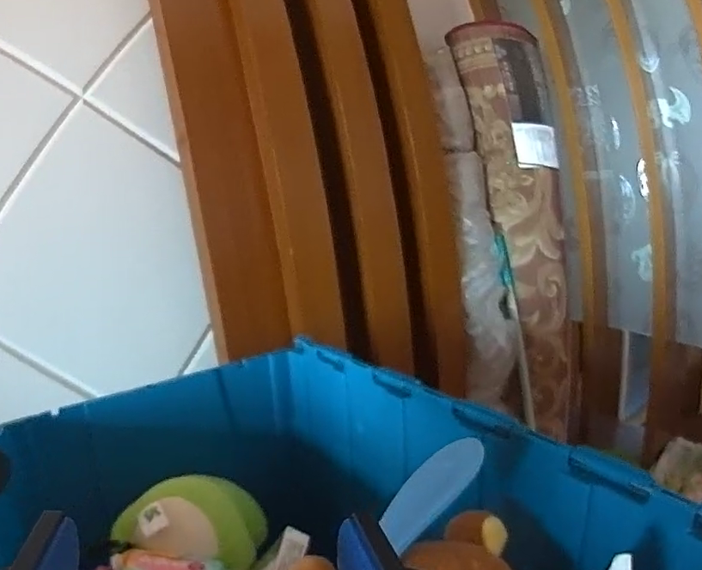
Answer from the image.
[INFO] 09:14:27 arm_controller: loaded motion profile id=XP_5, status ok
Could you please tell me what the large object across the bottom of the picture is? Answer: It is an open blue plastic crate with soft toys inside.
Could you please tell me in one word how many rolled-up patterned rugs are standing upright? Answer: One
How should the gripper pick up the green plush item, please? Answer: Squeeze its soft body gently, then lift.
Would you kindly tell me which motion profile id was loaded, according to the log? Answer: The profile id is XP_5.
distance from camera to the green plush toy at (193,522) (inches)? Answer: approx. 15.5 inches
